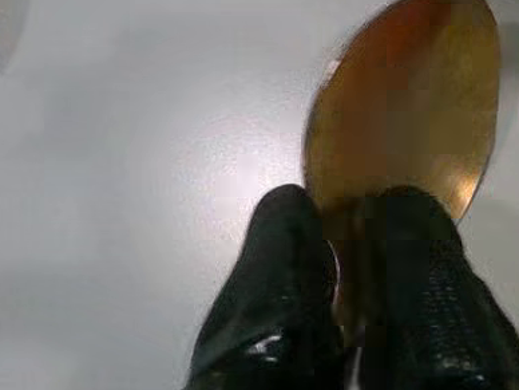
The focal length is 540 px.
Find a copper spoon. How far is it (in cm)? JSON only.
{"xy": [409, 109], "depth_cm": 11.5}
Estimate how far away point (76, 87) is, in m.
0.14
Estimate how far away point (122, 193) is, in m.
0.13
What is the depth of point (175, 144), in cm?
13.2
